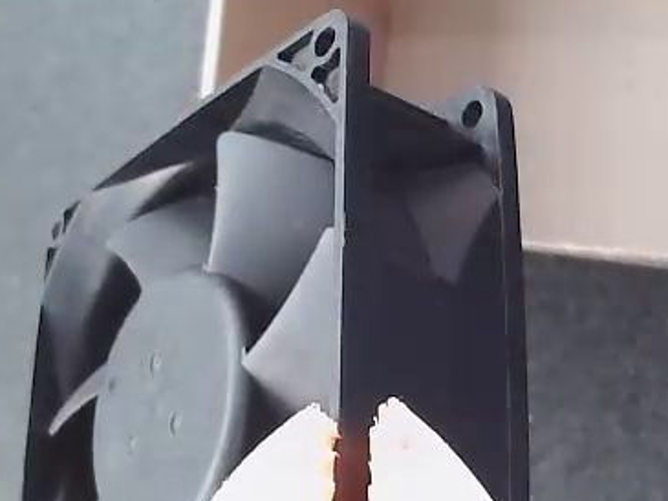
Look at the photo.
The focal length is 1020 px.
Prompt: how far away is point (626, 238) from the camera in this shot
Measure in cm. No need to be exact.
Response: ~32 cm.

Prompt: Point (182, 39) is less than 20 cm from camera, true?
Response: Nope.

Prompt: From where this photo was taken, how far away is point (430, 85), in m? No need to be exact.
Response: ~0.37 m.

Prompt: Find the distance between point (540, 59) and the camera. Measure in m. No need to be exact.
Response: ~0.34 m.

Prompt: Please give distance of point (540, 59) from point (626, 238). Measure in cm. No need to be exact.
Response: ~7 cm.

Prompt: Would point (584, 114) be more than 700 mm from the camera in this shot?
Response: Nope.

